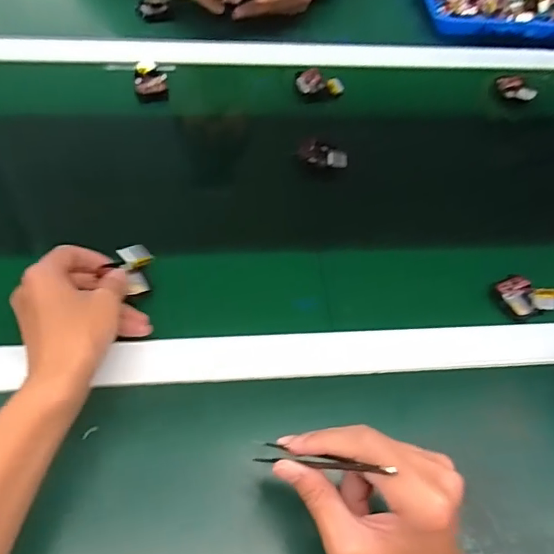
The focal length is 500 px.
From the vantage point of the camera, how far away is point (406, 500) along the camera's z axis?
256 millimetres

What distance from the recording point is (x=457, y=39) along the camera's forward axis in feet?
2.58

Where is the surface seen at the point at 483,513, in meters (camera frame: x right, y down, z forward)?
(0.157, 0.184, 0.369)

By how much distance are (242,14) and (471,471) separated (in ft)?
2.08

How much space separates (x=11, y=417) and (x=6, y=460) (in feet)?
0.09

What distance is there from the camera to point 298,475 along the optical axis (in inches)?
11.45

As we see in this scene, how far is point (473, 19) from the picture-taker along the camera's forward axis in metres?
0.78

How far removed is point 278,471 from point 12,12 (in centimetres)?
89.2

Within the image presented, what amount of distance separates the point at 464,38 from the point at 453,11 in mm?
39

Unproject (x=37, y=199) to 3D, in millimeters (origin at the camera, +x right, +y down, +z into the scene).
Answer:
(-402, -121, 827)

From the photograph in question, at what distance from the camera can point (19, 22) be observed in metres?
0.86

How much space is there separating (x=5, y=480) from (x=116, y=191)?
79.3cm

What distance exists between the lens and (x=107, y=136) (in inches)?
36.92

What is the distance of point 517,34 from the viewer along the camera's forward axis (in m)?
0.79

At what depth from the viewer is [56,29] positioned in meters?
0.91

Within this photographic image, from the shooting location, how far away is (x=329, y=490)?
0.943 ft

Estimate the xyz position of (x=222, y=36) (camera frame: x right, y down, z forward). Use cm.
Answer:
(-8.4, -33.9, 78.2)
